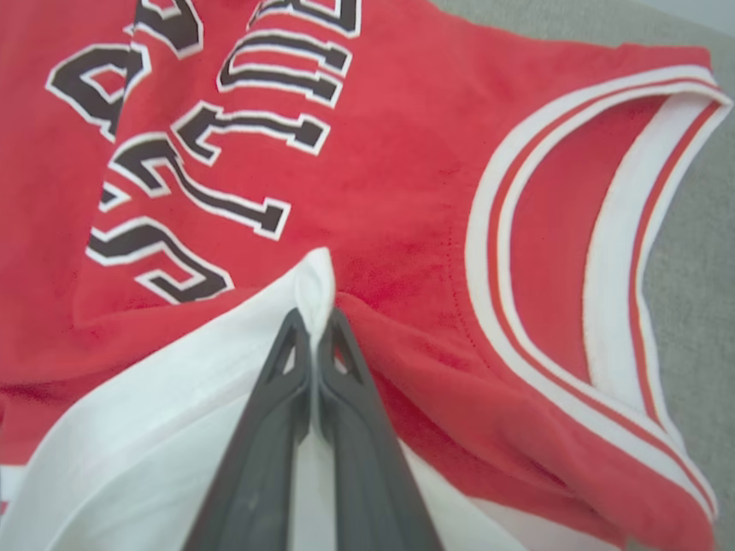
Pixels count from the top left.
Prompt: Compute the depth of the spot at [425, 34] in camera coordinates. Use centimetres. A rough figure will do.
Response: 17 cm

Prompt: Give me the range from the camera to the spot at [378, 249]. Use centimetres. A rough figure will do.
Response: 14 cm

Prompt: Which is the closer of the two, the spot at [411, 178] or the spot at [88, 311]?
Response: the spot at [88, 311]

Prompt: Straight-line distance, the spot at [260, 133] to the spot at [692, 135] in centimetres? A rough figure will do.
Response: 16 cm

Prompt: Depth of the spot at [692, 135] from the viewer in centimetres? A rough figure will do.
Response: 16 cm

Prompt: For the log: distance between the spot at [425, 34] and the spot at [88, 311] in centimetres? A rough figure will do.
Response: 16 cm

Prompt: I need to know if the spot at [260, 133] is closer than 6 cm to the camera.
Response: no

